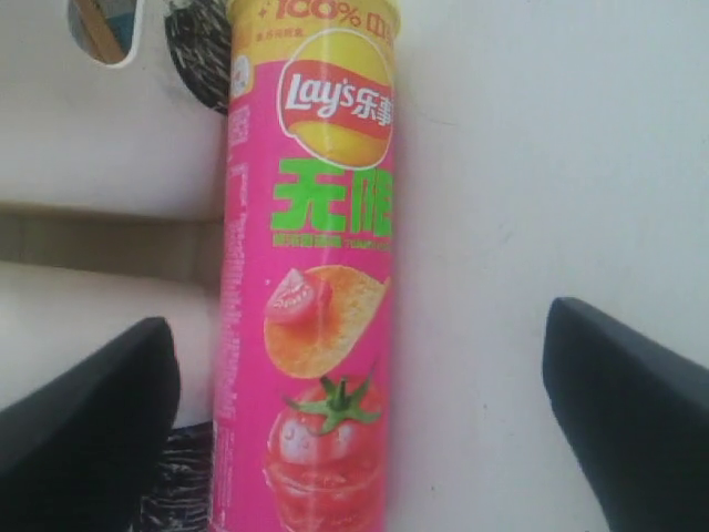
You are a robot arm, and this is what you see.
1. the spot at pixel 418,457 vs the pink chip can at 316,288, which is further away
the spot at pixel 418,457
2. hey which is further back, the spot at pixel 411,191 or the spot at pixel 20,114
the spot at pixel 411,191
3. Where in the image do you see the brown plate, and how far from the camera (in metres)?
brown plate not visible
